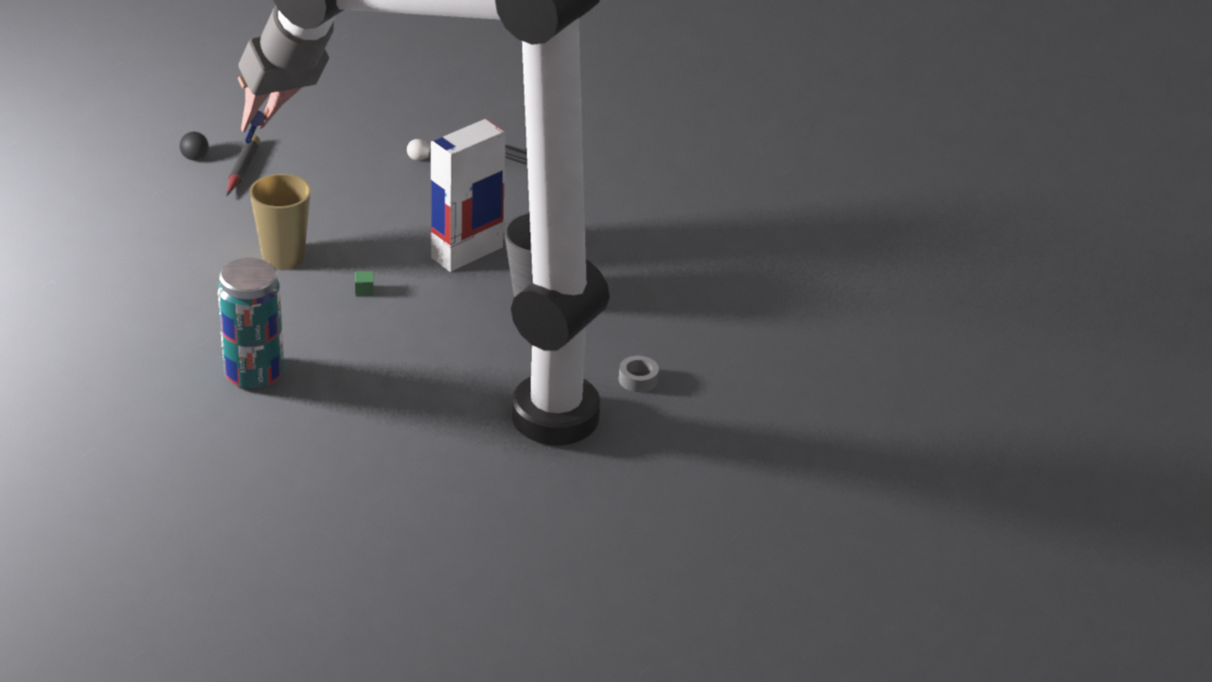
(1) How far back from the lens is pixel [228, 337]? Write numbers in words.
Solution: two hundred sixty-nine centimetres
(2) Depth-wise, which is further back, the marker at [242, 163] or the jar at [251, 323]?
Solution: the marker
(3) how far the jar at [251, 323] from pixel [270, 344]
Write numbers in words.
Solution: four centimetres
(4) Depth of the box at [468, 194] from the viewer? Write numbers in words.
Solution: two hundred eighty-nine centimetres
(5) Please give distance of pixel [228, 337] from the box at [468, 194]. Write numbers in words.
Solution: thirty-eight centimetres
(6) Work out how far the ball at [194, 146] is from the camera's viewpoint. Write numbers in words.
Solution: three hundred nine centimetres
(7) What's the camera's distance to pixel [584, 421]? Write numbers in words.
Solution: two hundred sixty-seven centimetres
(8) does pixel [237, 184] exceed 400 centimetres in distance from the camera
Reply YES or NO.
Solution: NO
